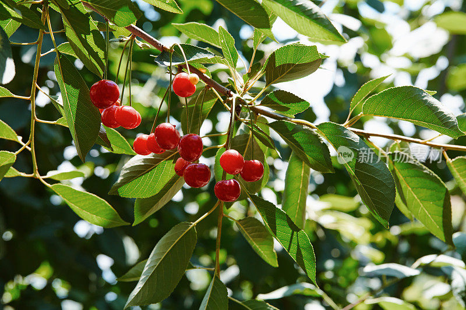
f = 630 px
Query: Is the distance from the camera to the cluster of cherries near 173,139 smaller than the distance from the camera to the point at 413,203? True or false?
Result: true
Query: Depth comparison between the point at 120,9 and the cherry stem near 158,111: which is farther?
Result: It would be the cherry stem near 158,111.
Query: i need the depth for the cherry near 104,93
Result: The cherry near 104,93 sits about 390mm away.
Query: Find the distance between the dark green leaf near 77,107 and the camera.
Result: Looks like 393mm.
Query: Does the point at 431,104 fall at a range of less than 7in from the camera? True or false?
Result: false
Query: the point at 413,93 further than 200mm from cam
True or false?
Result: true
